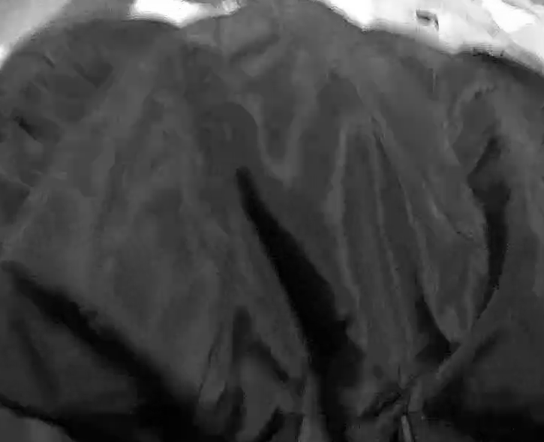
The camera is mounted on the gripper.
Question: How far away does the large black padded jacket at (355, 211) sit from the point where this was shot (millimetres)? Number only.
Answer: 118

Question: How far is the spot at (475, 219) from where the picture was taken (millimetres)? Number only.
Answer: 129

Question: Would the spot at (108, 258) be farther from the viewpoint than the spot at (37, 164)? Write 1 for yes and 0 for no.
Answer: 0

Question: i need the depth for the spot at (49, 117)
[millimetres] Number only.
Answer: 137

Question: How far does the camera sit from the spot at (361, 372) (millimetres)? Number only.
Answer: 102

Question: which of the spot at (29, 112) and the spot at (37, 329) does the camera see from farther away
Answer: spot at (29, 112)

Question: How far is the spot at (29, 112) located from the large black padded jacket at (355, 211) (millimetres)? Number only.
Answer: 110

